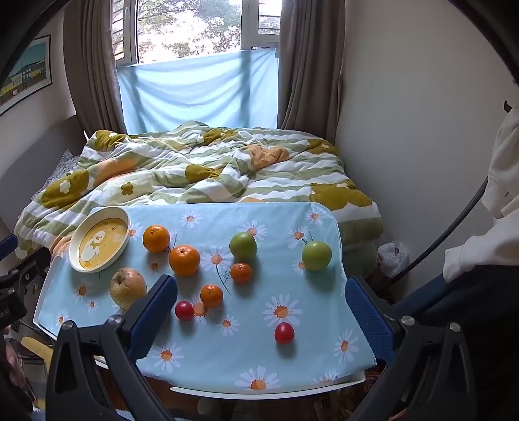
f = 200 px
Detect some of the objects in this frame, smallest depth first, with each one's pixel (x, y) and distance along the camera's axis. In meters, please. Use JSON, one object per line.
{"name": "red cherry tomato", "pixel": [284, 334], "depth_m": 0.256}
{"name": "light blue cloth", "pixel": [292, 328], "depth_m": 0.267}
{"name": "red cherry tomato", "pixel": [184, 310], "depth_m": 0.273}
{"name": "orange tangerine", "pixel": [211, 295], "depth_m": 0.290}
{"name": "orange tangerine", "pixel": [184, 260], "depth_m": 0.318}
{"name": "orange tangerine", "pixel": [240, 273], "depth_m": 0.323}
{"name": "green apple", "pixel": [316, 256], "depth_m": 0.332}
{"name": "green apple", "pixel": [243, 245], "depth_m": 0.341}
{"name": "orange tangerine", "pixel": [156, 238], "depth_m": 0.347}
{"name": "yellow and white bowl", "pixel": [102, 237], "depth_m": 0.381}
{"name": "white plastic bag", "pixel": [393, 257], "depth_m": 0.672}
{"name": "striped green duvet", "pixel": [193, 162], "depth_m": 0.974}
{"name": "light blue cloth", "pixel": [239, 89], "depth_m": 1.283}

